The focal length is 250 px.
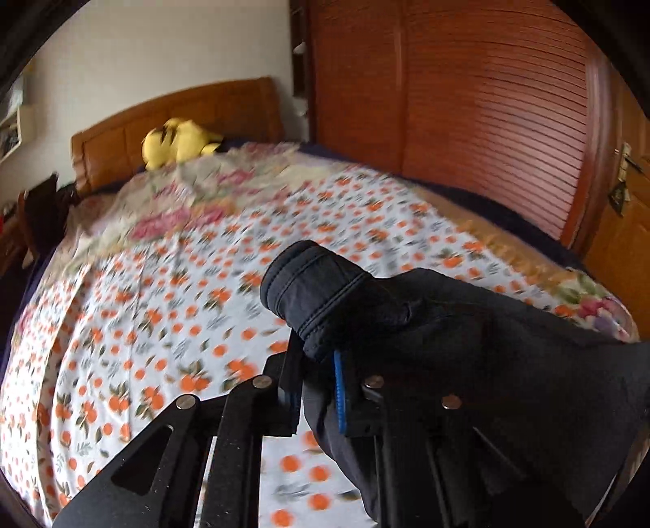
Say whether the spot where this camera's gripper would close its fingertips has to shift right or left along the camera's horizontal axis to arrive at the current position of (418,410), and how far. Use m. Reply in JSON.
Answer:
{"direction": "right", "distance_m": 0.030}

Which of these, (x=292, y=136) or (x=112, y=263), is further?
(x=292, y=136)

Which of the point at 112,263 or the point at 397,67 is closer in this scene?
the point at 112,263

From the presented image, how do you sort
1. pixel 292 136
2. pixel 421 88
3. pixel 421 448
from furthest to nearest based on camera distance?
pixel 292 136 > pixel 421 88 > pixel 421 448

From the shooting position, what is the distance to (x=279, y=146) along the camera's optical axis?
127.5cm

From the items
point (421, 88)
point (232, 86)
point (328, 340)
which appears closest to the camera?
point (328, 340)

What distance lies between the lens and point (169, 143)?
1015 mm

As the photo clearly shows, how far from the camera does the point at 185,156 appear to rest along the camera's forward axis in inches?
42.61

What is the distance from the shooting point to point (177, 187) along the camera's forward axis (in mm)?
894

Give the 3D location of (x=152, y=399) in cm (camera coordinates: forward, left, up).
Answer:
(24.7, 21.7, -16.6)

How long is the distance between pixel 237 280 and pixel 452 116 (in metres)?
0.77

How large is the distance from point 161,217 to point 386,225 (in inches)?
27.34

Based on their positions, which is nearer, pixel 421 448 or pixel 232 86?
pixel 421 448

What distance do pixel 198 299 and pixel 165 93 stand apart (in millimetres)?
1525

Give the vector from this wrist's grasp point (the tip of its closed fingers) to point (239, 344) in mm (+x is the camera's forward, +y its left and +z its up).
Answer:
(195, 108, -63)

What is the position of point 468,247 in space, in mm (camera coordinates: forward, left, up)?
(431, -299, 50)

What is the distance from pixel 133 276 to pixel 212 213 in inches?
11.83

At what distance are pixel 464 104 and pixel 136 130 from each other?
5.364ft

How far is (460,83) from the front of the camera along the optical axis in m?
0.49

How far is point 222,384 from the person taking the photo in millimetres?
273

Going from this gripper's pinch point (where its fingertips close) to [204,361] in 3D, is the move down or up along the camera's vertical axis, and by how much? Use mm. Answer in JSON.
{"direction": "down", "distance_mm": 85}

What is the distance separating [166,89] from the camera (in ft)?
3.37

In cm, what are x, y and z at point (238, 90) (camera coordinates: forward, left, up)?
(122.4, 50.0, 116.1)

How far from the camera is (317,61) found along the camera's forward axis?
1011 millimetres

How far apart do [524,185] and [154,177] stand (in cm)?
146.7

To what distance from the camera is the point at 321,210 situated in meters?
0.61

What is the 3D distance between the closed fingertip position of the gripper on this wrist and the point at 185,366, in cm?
26.0
